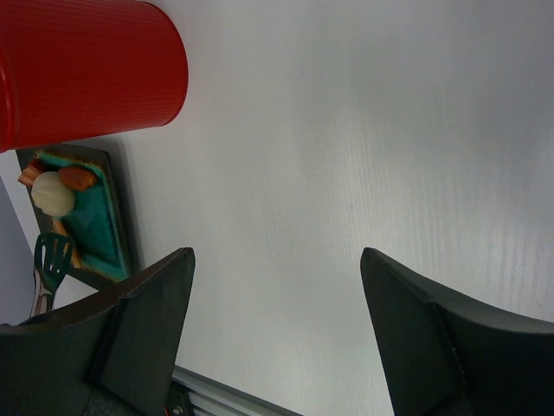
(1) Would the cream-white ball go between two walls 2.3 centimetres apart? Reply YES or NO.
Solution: NO
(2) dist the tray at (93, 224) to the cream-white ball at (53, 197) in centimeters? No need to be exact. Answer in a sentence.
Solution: The 3D distance between the tray at (93, 224) and the cream-white ball at (53, 197) comes to 6 centimetres.
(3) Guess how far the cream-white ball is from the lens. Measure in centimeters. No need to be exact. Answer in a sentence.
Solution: The distance from the camera to the cream-white ball comes out to 42 centimetres.
